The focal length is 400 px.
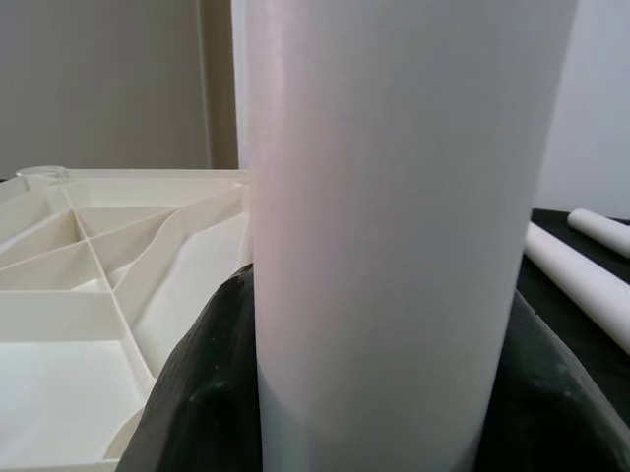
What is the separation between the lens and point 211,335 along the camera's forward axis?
62mm

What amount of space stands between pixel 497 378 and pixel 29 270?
27.8 centimetres

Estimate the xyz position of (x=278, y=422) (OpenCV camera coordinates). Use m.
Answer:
(-0.006, 0.029, 0.059)

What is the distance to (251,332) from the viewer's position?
6.2cm

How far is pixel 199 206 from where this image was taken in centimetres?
35.1

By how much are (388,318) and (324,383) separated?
13 millimetres

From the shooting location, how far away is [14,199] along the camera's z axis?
1.204ft

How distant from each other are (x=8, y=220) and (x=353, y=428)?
0.388m

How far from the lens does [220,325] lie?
0.207 ft

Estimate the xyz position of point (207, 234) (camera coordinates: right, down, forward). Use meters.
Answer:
(-0.092, 0.004, 0.339)

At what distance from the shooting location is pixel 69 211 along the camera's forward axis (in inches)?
13.63

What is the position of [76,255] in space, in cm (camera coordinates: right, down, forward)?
(-16.2, 1.7, 26.9)

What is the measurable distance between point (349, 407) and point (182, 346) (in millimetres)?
28

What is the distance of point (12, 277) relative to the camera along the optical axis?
23.6 centimetres

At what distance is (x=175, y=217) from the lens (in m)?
0.326

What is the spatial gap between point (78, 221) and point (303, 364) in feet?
1.132

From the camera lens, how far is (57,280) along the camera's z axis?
256mm
